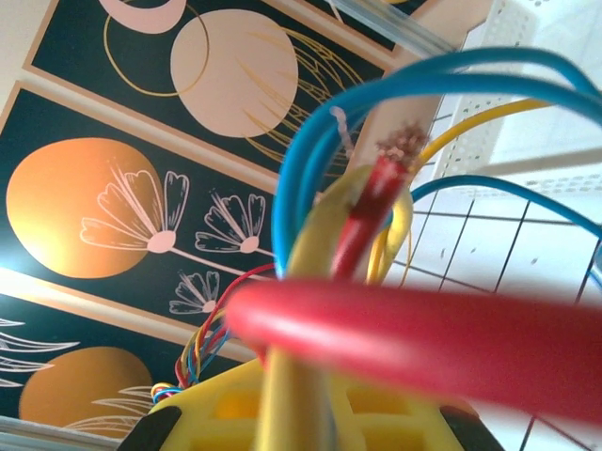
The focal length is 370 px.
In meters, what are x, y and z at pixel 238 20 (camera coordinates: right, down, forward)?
(-0.123, -0.413, 0.727)

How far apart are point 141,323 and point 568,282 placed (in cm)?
68.7

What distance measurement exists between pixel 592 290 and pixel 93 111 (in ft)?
2.553

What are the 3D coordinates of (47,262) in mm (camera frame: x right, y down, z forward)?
(-456, 60, 663)

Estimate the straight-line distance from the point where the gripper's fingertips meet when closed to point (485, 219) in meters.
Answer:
0.502

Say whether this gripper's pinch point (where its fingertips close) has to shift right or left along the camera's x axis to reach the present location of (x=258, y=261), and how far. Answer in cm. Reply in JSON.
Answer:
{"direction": "left", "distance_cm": 9.0}

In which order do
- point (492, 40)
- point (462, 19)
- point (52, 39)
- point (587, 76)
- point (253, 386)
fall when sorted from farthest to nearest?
point (462, 19)
point (52, 39)
point (492, 40)
point (587, 76)
point (253, 386)

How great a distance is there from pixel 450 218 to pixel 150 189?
21.22 inches

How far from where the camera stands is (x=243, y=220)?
75.6 centimetres

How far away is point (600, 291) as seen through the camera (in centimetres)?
34.9

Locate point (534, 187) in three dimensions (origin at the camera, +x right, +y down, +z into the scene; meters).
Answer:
(0.257, -0.046, 0.405)

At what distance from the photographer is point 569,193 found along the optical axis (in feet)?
1.305

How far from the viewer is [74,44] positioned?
0.653 m

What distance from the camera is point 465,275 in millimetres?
518

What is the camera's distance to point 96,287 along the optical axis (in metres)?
0.689

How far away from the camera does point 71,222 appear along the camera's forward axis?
669 mm

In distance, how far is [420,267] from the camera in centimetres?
62.0

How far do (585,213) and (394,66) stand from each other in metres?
0.559

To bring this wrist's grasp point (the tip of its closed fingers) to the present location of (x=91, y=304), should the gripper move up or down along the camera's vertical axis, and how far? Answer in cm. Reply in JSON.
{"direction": "down", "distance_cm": 10.7}

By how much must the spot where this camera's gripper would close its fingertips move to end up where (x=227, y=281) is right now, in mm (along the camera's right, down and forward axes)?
(-152, 71, 662)

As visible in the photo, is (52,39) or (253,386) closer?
(253,386)

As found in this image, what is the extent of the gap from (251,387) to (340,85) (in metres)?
0.802

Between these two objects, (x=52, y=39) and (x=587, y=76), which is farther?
(x=52, y=39)

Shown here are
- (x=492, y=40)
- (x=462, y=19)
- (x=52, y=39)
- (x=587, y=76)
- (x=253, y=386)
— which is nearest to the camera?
(x=253, y=386)

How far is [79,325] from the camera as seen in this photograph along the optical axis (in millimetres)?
685

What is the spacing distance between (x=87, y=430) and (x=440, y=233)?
0.747m

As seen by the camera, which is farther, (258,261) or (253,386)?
(258,261)
